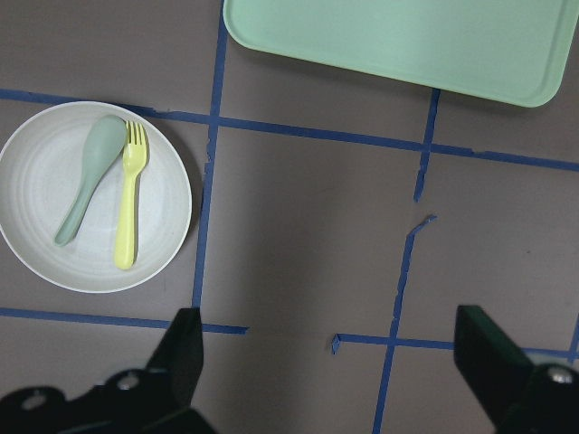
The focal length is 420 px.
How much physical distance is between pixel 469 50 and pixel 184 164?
337 mm

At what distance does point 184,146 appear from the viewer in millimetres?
458

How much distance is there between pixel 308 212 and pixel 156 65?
22.5cm

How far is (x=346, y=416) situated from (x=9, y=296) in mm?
420

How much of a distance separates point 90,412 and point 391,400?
0.51m

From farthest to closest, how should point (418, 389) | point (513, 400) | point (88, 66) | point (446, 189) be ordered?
point (418, 389) → point (446, 189) → point (88, 66) → point (513, 400)

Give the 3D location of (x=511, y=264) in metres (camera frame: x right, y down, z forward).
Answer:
(0.262, 0.060, 0.516)

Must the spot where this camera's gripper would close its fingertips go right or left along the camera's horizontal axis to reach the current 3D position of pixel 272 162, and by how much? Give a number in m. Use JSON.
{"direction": "left", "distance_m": 0.038}

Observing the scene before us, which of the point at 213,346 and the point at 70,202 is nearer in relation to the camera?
the point at 70,202

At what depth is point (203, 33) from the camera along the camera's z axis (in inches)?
17.25

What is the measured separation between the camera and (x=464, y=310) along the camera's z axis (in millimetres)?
138

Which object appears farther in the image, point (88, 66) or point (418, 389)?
point (418, 389)

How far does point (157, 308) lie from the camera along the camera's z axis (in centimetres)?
48.6

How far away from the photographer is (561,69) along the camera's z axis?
46.9 cm

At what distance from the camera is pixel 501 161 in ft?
1.61

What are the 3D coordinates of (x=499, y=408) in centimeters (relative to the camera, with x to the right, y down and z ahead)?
(5.3, 5.1, 11.1)

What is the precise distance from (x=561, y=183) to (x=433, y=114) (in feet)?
0.59

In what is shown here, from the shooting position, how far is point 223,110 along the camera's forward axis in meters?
0.45

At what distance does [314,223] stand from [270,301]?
0.10m

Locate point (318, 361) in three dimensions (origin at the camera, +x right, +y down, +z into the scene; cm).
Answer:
(2.7, 17.7, 51.5)

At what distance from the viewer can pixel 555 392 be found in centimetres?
9.3

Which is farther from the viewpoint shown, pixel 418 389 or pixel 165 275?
pixel 418 389

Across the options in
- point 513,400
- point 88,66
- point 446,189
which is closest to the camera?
point 513,400

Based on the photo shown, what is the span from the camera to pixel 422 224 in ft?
1.63

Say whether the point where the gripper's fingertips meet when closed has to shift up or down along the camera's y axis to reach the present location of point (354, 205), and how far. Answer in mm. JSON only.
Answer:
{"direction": "up", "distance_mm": 50}

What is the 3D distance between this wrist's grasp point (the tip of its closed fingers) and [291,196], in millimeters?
323

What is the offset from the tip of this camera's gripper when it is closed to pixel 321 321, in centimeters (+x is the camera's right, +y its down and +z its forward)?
(1.8, 8.8, 34.7)
